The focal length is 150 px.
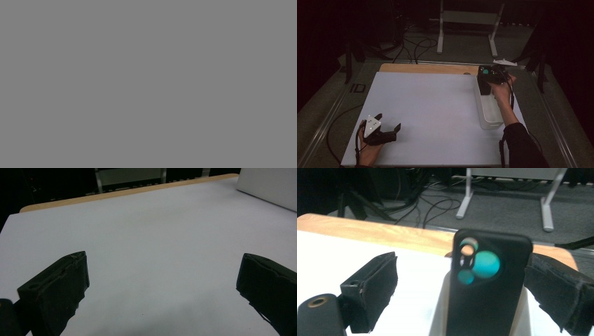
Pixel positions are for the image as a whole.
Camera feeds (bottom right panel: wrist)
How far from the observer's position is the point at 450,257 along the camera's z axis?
1.084ft

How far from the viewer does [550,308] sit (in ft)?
0.24

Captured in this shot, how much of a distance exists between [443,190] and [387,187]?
655 mm

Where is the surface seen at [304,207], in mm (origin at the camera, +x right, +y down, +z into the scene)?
(-1029, -324, 1113)

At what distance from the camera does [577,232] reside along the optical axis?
4.072 ft

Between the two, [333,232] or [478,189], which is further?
[478,189]

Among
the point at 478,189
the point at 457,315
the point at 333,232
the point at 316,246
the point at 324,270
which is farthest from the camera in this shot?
the point at 478,189

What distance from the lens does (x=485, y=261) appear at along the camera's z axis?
0.499 feet

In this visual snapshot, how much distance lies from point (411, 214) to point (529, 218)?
1127 millimetres

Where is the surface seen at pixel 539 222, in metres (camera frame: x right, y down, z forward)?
(0.834, -0.255, 1.345)

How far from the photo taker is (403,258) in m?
0.33

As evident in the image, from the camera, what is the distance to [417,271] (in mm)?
305

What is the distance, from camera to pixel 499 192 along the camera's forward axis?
5.578 ft

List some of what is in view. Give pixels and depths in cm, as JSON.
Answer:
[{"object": "phone", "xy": [487, 283], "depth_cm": 16.0}]

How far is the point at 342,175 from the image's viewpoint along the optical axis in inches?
48.01

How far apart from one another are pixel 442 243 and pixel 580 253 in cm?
125.5

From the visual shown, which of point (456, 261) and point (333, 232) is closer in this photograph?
point (456, 261)

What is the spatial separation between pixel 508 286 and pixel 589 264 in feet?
4.29
